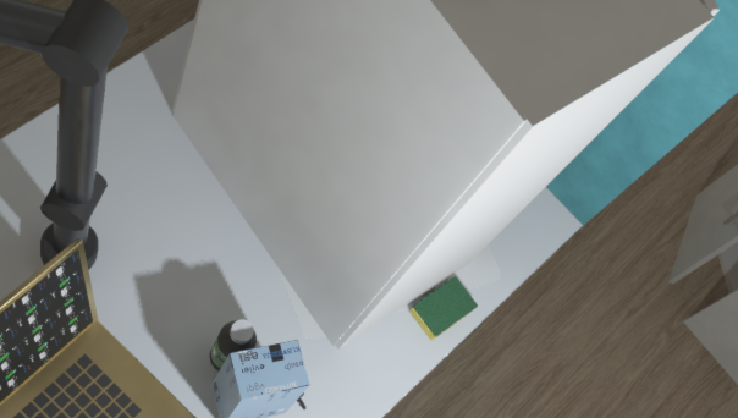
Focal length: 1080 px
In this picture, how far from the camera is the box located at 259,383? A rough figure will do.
~139 cm
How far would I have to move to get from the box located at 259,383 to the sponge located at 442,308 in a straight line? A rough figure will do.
~37 cm
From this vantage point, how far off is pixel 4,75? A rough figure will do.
~256 cm
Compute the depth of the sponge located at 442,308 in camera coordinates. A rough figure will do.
~165 cm
